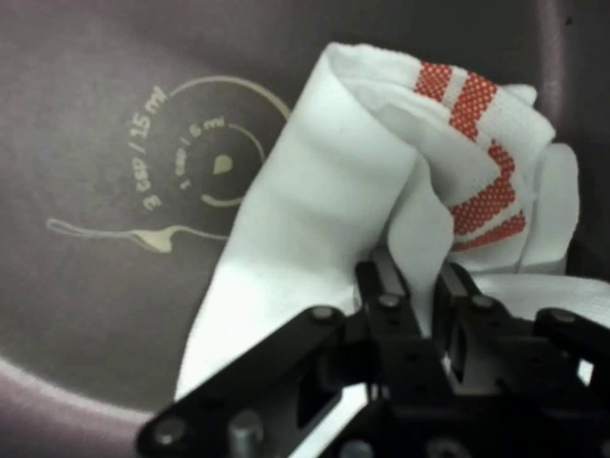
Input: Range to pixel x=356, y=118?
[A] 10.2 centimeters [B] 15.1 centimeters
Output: B
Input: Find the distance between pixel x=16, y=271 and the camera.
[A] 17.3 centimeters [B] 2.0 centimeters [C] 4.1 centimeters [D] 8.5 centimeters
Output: A
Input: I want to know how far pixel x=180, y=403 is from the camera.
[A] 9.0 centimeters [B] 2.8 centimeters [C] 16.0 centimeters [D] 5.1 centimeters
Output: A
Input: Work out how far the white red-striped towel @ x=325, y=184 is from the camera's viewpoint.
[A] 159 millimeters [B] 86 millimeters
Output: A
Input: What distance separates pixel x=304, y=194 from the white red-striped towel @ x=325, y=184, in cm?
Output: 0.8 centimeters
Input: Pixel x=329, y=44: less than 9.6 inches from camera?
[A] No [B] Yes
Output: B
